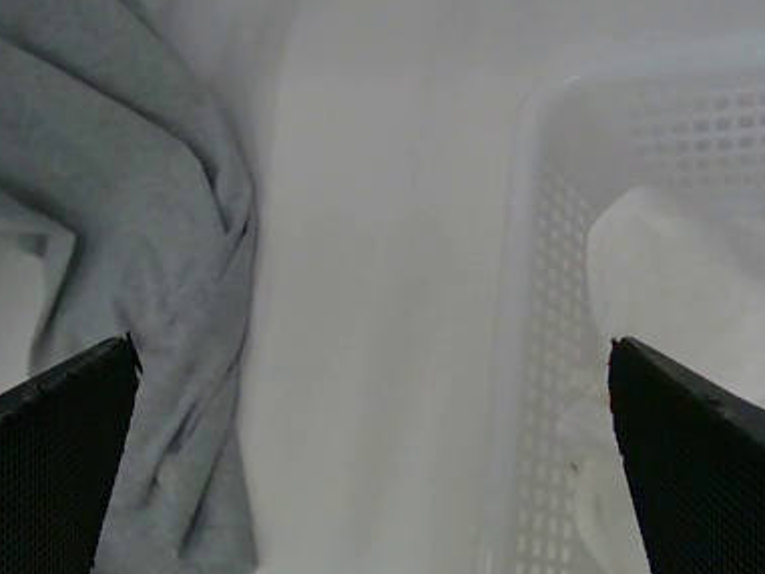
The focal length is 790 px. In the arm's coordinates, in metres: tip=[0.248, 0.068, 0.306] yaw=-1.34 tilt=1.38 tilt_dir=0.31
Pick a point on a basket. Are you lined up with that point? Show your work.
Basket: at (539, 360)
Going straight down, the gripper lands at: (567, 516)
Error right in the image ≈ -0.006 m
Error up in the image ≈ 0.067 m
Image right, in the arm's axes = (cos(yaw), sin(yaw)) = (cos(-1.34), sin(-1.34)) = (0.229, -0.973)
Image up, in the arm's axes = (-sin(yaw), cos(yaw)) = (0.973, 0.229)
Move = error right · image right + error up · image up = -0.006 · (0.229, -0.973) + 0.067 · (0.973, 0.229) = (0.064, 0.021) m
New position = tip + move = (0.248, 0.068) + (0.064, 0.021) = (0.312, 0.089) m
Distance to move = √(0.064² + 0.021²) = 0.067 m
Lined up (within 0.02 m)? 0.067 ≥ 0.02, so no
